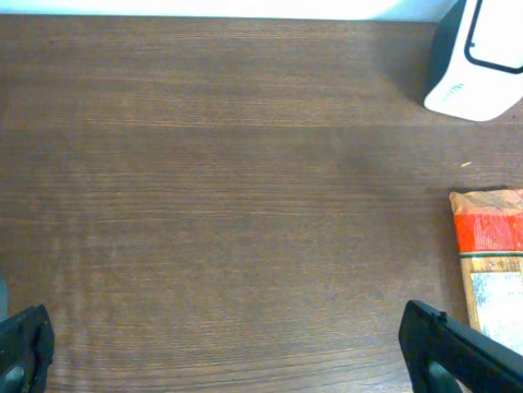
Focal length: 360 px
For the fingertips to be even with the packet located at (x=506, y=277), the arm must advance 21.2cm.
Depth-wise, along the approach, the scanner located at (x=484, y=55) lies in front of the fingers by 33.0cm.
Viewed through the wrist-mounted camera, the scanner located at (x=484, y=55) is displaced vertically from the gripper's boresight by 4.4cm up.
To reach the packet located at (x=506, y=277), the hand has to go right.
